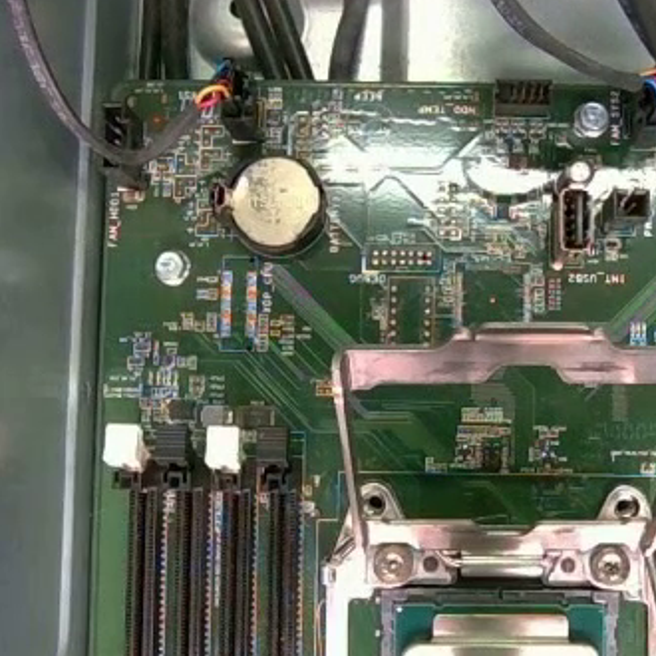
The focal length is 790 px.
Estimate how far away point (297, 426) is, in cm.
17.6
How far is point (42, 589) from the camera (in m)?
0.159
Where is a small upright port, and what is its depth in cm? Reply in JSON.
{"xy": [573, 221], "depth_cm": 16.6}
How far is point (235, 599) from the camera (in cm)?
17.1
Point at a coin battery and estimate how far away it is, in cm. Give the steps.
Pixel: (277, 203)
Edges: (238, 163), (313, 243)
Size in the image = √((313 - 238)² + (243 - 163)²) = 110 px
Real size ≈ 2.4 cm
Depth = focal length × real size / size in the image = 790 × 2.4 / 110 = 17.2 cm
